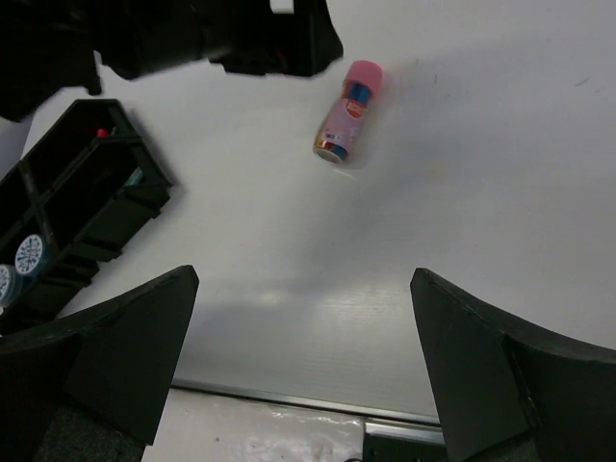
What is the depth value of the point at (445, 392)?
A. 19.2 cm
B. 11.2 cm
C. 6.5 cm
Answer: B.
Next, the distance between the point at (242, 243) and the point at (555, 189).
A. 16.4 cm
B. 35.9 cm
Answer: B.
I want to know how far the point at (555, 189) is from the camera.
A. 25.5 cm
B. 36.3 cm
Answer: B.
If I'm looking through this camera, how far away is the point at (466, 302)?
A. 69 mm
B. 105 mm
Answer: B.
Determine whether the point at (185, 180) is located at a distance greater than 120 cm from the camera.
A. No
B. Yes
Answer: A.
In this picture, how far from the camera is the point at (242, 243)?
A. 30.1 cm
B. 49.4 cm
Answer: B.
